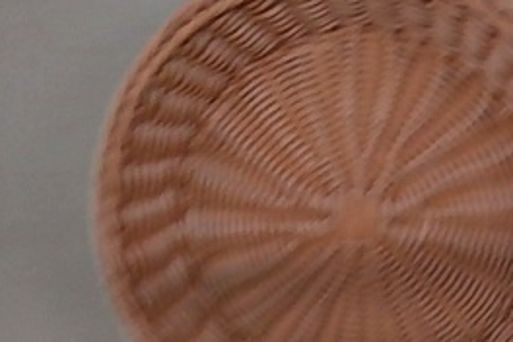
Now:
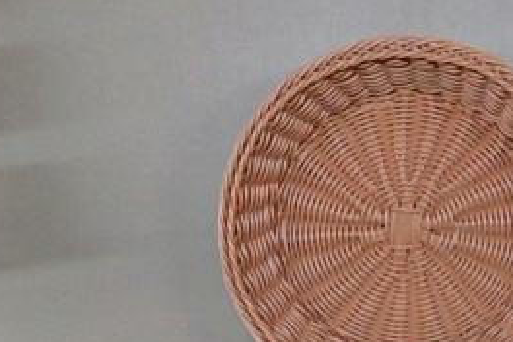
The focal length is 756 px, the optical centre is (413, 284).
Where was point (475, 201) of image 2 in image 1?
[452, 179]
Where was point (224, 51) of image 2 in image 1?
out of view
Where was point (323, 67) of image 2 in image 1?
out of view
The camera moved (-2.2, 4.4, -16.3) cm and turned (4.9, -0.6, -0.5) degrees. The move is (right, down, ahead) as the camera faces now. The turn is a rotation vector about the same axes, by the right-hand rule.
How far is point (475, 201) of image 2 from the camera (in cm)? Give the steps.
Match in image 1: (452, 179)
Lens distortion: small
Without the rotation = (452, 179) rotated by (-4.9, 0.6, 0.5) degrees = (460, 245)
Shift in y = 245 − 201 = 44 px
Pixels from centre = 245 − 284 = -39 px
Depth = (focal length × move down − pixels from centre × move ahead) ÷ shift = (756 × 4.4 − (-39) × (-16.3)) ÷ 44 = (3326.4 − 635.7) ÷ 44 = 2690.7 ÷ 44 = 61.2 cm
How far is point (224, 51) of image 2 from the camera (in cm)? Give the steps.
Match in image 1: out of view, so can't triangulate
Depth by eye ≈ 62.3 cm
